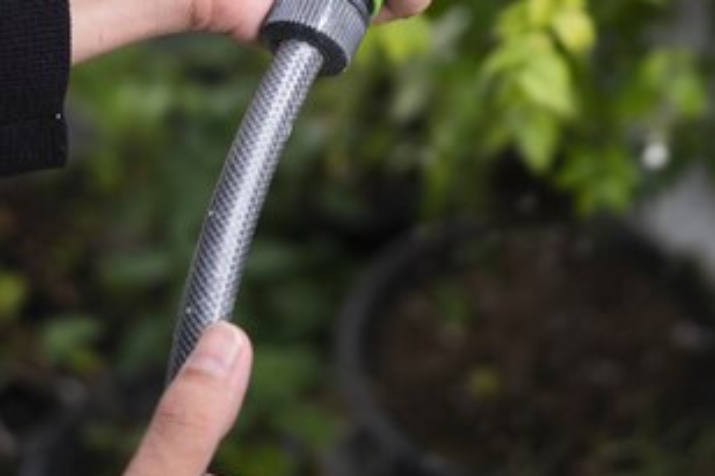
the flexible hose at <242, 196> width, estimated ... 0.7 in
farthest of the black plant pot at <532, 333> and the flexible hose at <242, 196> ... the black plant pot
depth reading for the ribbed rubber grip at <321, 15> ... 40.1 in
